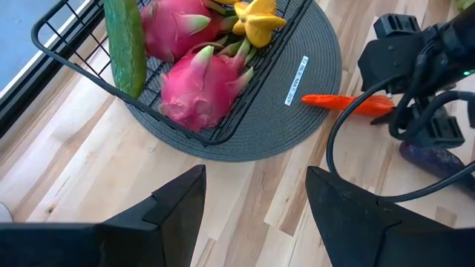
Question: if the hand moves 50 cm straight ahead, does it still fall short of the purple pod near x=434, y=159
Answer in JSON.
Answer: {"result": false}

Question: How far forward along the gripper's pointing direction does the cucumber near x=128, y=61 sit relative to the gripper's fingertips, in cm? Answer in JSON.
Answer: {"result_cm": 19.8}

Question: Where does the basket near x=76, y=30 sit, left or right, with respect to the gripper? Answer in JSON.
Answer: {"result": "left"}

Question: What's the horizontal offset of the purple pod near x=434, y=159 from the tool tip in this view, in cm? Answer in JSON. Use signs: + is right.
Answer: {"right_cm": 26.6}

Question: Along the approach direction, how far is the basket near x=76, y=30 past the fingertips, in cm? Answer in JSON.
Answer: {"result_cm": 29.7}

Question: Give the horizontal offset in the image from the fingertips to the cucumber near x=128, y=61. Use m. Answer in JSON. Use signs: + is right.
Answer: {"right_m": -0.142}

